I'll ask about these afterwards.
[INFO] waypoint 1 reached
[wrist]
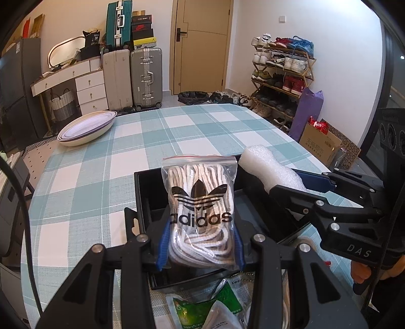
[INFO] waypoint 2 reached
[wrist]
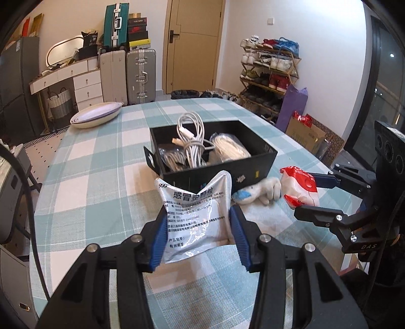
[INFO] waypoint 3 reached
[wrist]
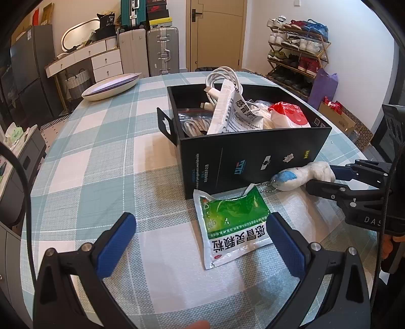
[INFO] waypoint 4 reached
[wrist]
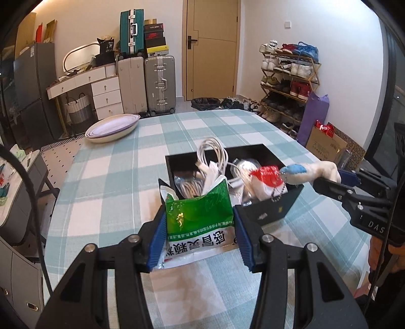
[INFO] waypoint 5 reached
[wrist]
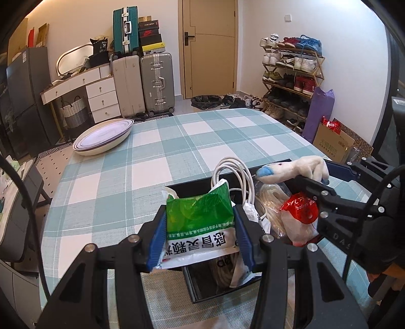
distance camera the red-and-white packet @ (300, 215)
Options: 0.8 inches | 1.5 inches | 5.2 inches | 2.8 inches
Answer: 5.2 inches
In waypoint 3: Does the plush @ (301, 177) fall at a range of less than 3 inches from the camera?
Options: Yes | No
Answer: No
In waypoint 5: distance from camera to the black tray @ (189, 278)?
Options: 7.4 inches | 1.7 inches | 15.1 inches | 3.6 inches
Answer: 3.6 inches
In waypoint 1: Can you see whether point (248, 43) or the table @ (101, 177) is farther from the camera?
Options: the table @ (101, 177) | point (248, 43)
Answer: point (248, 43)
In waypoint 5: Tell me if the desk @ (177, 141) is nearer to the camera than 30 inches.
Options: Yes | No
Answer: Yes
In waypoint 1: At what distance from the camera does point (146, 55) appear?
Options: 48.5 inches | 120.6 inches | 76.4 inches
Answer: 48.5 inches
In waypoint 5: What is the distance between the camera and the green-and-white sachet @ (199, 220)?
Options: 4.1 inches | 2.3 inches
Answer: 4.1 inches
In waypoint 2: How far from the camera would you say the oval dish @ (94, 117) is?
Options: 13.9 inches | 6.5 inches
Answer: 13.9 inches
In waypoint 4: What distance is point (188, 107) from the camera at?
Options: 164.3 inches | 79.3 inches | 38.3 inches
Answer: 79.3 inches
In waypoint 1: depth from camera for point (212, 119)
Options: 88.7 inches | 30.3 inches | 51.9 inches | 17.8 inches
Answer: 17.8 inches
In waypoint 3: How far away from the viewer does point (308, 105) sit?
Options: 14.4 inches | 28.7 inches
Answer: 14.4 inches
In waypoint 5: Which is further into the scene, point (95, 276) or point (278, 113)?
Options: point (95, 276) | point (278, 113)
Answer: point (278, 113)
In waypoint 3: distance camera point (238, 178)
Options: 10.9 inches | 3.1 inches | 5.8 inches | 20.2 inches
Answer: 5.8 inches
